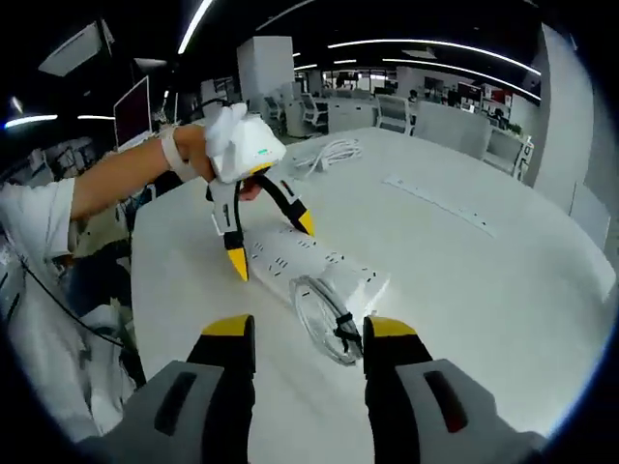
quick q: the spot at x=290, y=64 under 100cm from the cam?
No
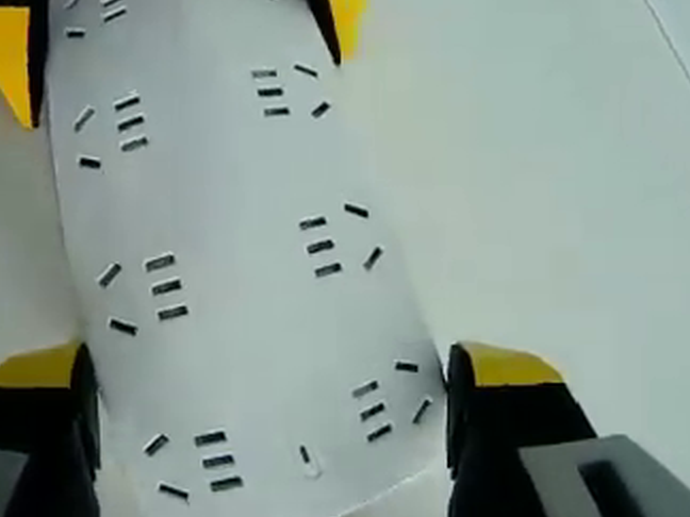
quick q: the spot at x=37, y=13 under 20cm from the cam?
Yes
